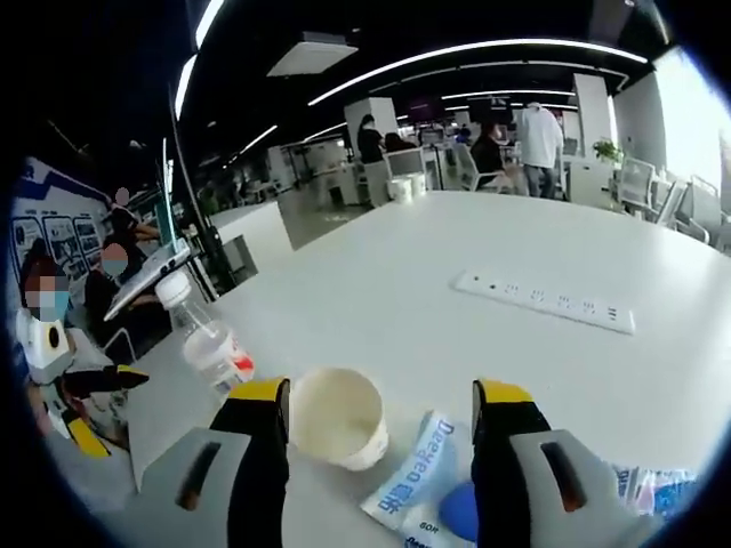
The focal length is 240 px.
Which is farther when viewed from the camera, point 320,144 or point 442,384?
point 320,144

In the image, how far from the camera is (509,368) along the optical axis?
0.694ft

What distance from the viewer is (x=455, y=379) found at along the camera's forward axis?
0.220m

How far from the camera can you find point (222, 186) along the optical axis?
4.016 meters

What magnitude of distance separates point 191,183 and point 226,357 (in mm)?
541

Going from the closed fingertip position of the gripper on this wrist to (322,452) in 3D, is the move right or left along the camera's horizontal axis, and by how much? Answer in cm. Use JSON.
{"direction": "left", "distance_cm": 4.3}

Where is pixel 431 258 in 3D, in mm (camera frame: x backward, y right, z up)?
(-446, 101, 35)

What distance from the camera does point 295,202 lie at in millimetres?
4588

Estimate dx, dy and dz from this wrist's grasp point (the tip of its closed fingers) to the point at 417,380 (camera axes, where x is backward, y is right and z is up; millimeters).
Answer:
(-103, 30, -52)

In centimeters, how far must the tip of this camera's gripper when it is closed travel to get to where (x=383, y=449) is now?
7.5

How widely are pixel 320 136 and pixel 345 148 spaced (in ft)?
2.196

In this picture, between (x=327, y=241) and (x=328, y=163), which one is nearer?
(x=327, y=241)

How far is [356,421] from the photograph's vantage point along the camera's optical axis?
0.427 feet

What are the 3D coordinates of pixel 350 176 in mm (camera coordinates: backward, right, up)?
(-3907, -478, 1749)

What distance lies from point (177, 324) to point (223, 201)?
5270 mm

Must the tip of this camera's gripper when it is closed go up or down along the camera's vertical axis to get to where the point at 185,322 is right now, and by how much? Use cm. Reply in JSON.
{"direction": "up", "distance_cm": 1.9}

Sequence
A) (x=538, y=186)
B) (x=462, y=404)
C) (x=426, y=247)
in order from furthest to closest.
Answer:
(x=538, y=186) → (x=426, y=247) → (x=462, y=404)

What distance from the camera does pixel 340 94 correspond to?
4.209m

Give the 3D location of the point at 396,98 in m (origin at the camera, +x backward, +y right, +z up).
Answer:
(-4.496, 0.449, 4.175)

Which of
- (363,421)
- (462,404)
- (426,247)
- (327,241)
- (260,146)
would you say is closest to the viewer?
(363,421)

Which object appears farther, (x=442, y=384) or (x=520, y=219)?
(x=520, y=219)

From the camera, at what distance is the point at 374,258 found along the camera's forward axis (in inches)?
19.54

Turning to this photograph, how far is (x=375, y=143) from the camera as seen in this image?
289.4 cm

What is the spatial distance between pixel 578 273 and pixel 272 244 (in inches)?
76.95

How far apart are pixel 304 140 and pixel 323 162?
71.0 centimetres

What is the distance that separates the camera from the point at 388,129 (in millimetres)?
4867

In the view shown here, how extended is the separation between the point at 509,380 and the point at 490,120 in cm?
316.3
